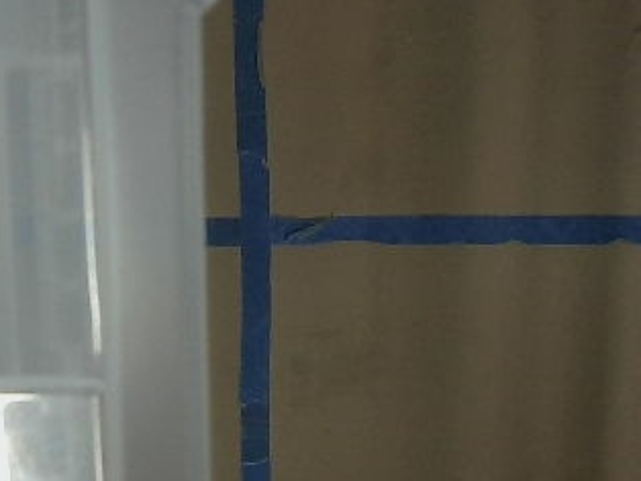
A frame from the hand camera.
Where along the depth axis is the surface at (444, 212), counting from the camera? 31.8 centimetres.
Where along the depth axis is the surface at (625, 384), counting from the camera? 33.2 centimetres.
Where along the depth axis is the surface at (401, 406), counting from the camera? 33.5 centimetres.
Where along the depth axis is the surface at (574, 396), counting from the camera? 33.4 centimetres.
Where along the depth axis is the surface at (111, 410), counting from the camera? 16.9 centimetres.
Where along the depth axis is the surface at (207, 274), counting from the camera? 32.3 centimetres.
